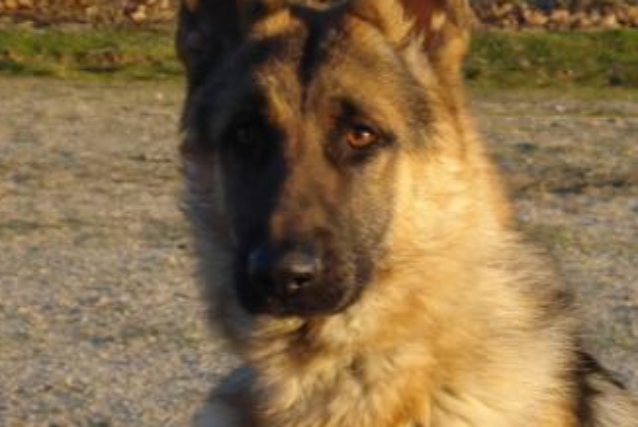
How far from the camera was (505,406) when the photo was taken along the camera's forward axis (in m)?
3.72

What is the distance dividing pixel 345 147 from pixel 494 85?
1145cm

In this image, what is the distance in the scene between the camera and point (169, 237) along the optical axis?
9264 millimetres

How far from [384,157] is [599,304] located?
4.03 m

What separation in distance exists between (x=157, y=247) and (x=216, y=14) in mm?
4819

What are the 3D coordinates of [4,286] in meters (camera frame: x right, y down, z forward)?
(-1.47, 0.34, 8.19)

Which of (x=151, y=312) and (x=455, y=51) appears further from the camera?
(x=151, y=312)

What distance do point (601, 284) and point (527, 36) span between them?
9685 mm

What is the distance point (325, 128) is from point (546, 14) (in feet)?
51.0

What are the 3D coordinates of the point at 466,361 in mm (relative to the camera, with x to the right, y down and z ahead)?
(324, 324, 3816)

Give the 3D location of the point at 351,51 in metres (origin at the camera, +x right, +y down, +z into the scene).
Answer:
(0.07, -0.37, 4.03)

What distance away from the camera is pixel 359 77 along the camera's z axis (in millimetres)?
4011

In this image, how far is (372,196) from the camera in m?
3.94

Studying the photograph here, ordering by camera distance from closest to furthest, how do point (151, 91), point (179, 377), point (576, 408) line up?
point (576, 408), point (179, 377), point (151, 91)

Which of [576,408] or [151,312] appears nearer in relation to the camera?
[576,408]

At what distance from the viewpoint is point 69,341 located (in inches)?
287

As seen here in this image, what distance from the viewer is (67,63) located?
54.3 feet

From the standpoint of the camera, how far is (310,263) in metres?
3.75

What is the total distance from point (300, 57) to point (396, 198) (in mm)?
399

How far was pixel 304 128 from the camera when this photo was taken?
3.98 m

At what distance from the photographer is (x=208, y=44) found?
428cm

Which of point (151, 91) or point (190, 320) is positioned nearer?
point (190, 320)

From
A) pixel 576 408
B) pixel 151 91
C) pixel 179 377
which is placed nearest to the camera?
pixel 576 408
